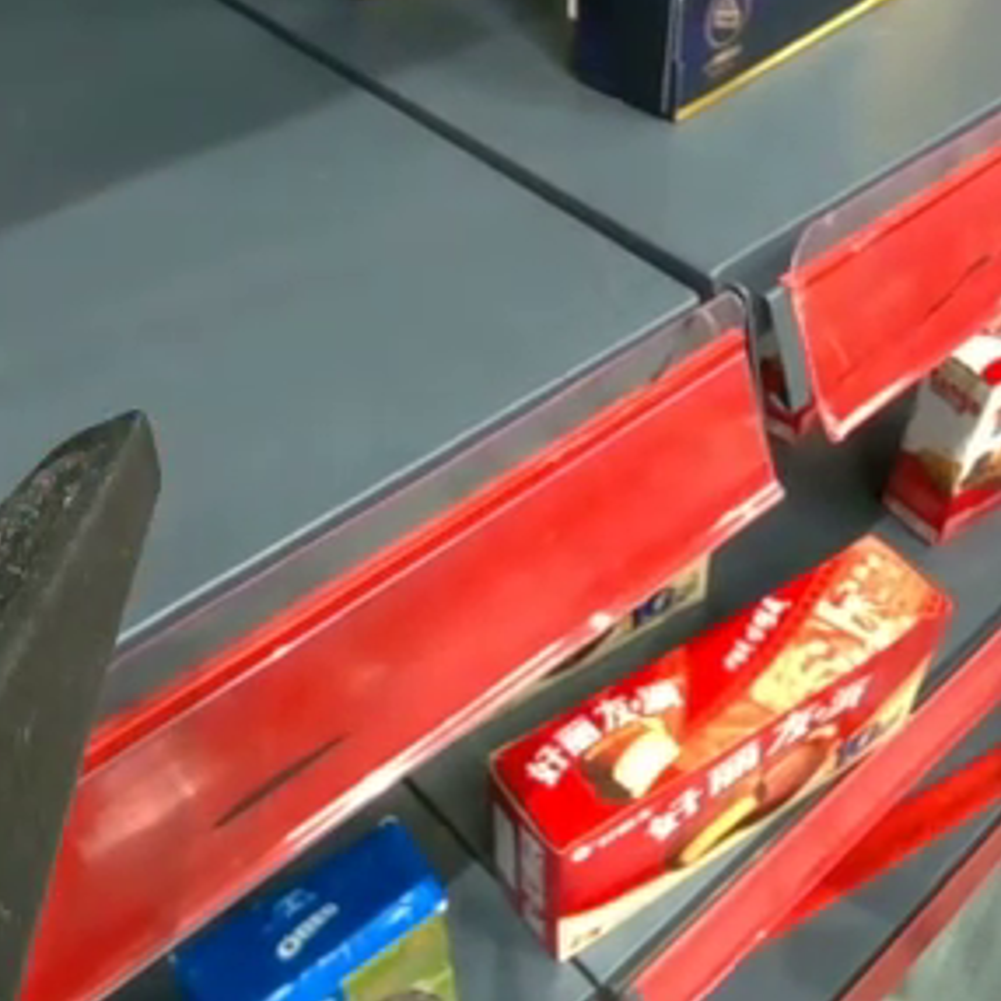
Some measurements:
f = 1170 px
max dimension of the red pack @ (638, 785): 244 millimeters
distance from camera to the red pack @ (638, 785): 490 millimeters
